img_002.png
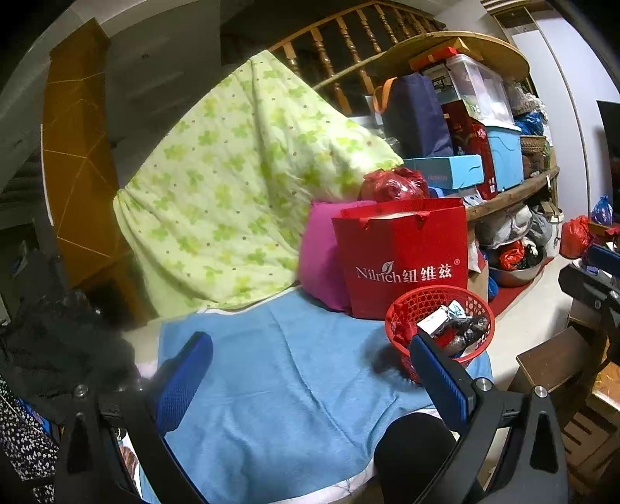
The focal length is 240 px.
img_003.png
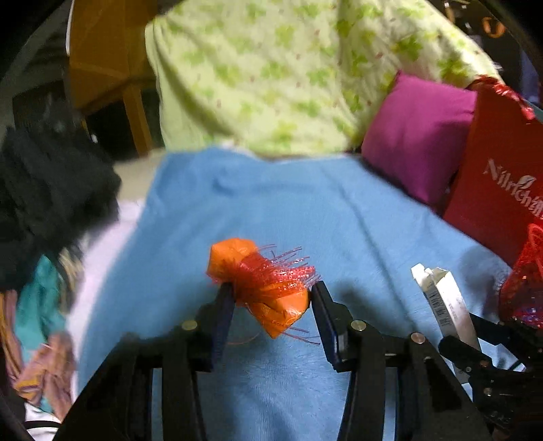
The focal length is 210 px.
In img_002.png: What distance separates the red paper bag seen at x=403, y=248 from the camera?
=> 51.8 cm.
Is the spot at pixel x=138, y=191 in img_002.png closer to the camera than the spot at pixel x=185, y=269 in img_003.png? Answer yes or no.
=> No.
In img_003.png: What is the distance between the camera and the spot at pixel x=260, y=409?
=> 16.7 cm.
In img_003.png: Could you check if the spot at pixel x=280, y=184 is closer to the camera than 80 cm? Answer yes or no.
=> Yes.
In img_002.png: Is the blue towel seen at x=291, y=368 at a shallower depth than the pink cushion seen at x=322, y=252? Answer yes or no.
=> Yes.
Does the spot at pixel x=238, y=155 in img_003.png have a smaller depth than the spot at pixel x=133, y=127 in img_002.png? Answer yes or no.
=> Yes.
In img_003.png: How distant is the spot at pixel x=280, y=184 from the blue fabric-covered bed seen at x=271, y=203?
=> 8.6 cm.
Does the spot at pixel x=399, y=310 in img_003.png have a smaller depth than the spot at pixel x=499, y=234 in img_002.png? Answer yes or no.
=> Yes.
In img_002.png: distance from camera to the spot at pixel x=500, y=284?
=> 113.3 cm.
